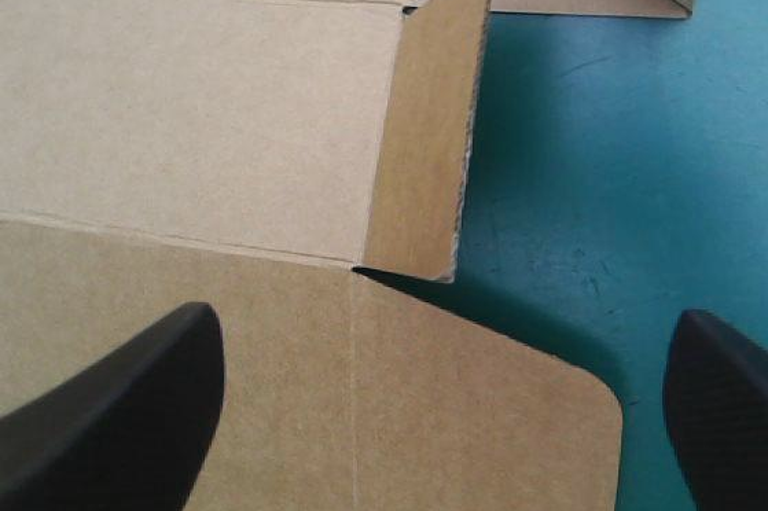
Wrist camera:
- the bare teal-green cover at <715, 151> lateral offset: 9.3 cm right
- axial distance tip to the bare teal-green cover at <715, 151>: 11.7 cm
